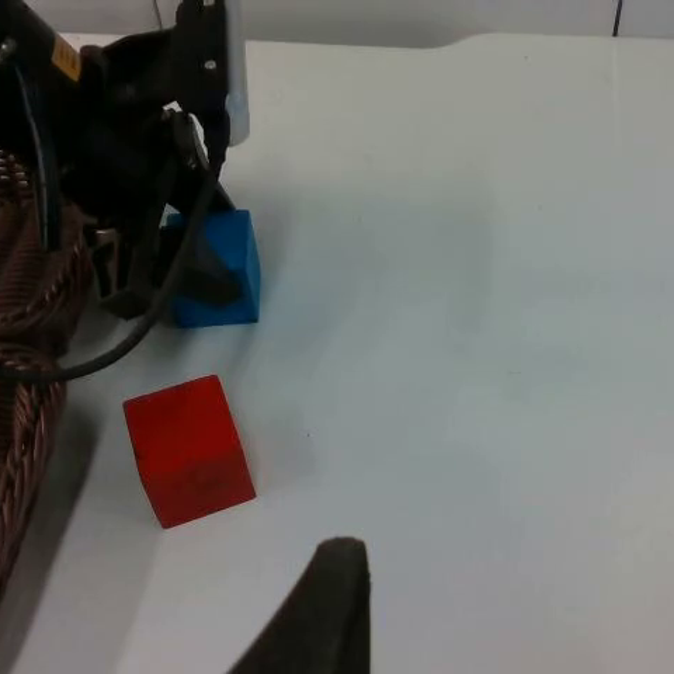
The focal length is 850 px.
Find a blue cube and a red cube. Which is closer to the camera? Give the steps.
Blue cube: pixel (233, 268), depth ~ 48.2 cm
Red cube: pixel (187, 450), depth ~ 40.1 cm
Compare the depths: 40.1 < 48.2
Closer to the camera: red cube
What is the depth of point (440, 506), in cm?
43.3
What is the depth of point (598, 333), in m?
0.51
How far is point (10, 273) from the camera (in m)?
0.53
